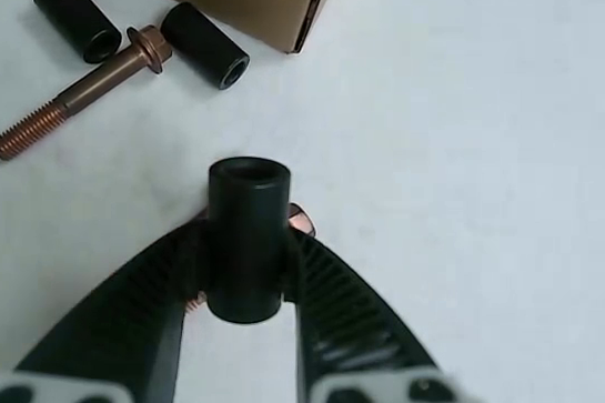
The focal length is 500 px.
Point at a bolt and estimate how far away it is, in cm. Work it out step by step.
Location: (148, 51)
Endpoints: (15, 157), (162, 35)
Span in pixels = √((162 − 15)² + (157 − 35)²) = 191 px
Physical span ≈ 7.1 cm
Depth = focal length × physical span / span in pixels = 500 × 7.1 / 191 = 18.6 cm
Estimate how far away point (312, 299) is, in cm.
10.5
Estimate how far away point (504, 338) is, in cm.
18.4
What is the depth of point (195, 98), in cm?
19.9
